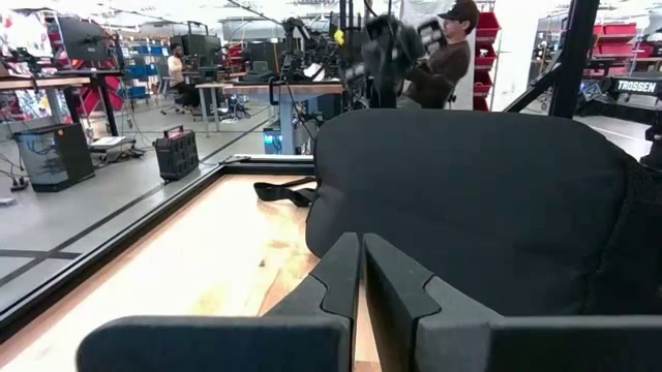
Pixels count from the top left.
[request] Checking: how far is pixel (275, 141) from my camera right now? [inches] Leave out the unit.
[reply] 79.4
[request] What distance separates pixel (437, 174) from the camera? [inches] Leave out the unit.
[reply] 12.1
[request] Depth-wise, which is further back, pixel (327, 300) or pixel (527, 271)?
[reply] pixel (527, 271)
